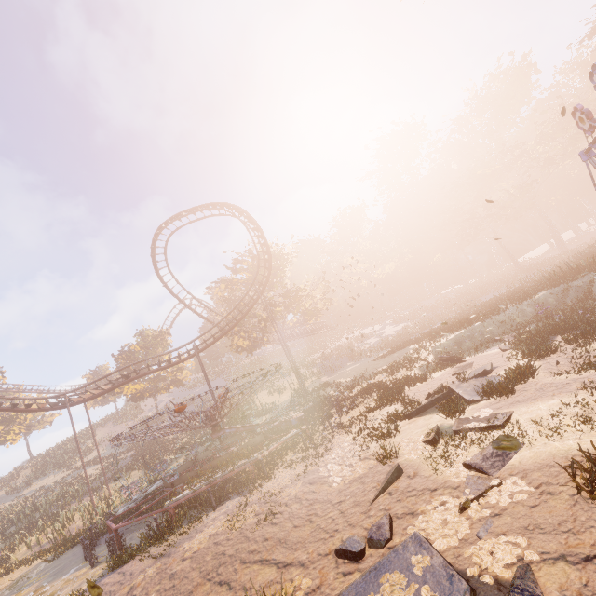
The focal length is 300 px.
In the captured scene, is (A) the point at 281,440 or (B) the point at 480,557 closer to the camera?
(B) the point at 480,557

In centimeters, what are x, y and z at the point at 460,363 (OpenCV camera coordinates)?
(880, 356, 1614)

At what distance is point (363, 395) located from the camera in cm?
1808

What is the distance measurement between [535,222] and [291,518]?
93.3m

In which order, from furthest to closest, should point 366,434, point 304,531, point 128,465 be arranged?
point 128,465 → point 366,434 → point 304,531

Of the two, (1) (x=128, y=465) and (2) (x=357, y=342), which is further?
(2) (x=357, y=342)

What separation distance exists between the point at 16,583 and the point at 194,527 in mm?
13380

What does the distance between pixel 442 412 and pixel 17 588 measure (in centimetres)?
2021

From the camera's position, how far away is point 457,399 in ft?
33.5

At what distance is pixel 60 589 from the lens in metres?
10.7

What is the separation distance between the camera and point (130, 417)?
61250 millimetres

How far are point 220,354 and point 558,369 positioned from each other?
74.7 m

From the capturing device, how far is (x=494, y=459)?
605 centimetres

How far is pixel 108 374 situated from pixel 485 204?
194 feet

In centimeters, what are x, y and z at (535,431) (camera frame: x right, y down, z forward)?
(503, 282, 630)

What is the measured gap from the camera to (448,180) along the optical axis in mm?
61750

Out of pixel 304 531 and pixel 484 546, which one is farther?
pixel 304 531

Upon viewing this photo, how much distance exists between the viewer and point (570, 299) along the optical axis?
693 inches

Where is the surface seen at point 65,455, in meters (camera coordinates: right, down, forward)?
(-39.47, 26.82, 50.62)

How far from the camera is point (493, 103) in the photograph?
53.0m

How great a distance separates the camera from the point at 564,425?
6.17m

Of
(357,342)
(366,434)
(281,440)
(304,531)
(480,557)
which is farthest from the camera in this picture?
(357,342)

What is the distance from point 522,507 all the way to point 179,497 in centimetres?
1132
